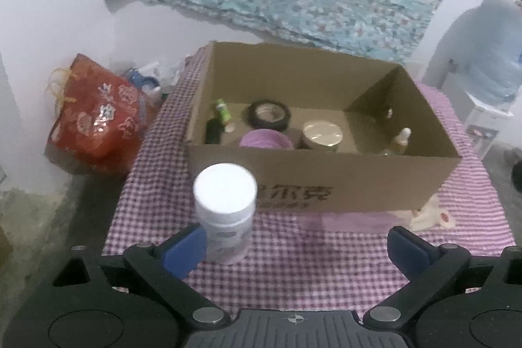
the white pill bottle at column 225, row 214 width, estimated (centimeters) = 5
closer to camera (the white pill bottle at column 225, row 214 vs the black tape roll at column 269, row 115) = white pill bottle
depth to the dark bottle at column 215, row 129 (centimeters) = 40
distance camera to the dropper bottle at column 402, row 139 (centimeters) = 35
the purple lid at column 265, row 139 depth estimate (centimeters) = 40
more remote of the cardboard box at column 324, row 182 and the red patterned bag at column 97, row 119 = red patterned bag
